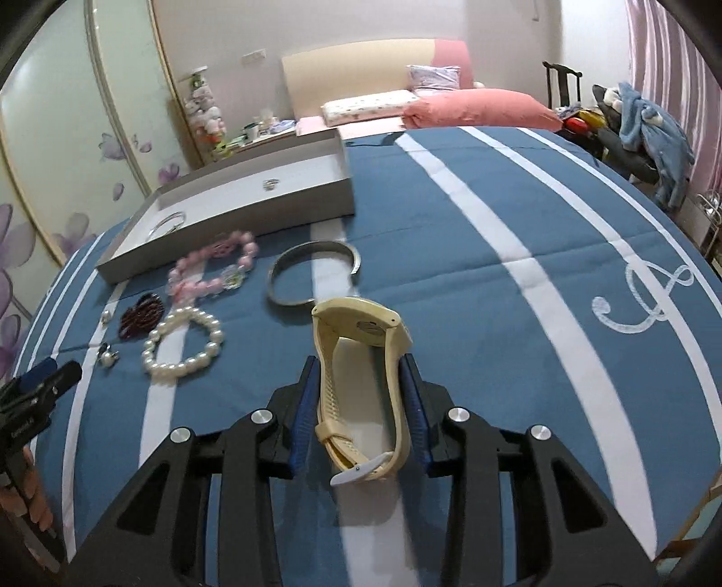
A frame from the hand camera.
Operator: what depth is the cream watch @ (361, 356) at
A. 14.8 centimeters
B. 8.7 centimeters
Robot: A
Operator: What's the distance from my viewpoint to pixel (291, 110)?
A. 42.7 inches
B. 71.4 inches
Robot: B
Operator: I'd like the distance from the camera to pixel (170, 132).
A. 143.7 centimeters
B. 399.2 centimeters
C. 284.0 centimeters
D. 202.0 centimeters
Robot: A
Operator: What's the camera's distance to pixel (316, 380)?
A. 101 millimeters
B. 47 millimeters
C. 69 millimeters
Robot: A
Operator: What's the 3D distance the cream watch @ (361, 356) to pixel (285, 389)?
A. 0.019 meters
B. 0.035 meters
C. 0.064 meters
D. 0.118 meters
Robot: C
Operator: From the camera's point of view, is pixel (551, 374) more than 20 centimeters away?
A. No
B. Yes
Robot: A
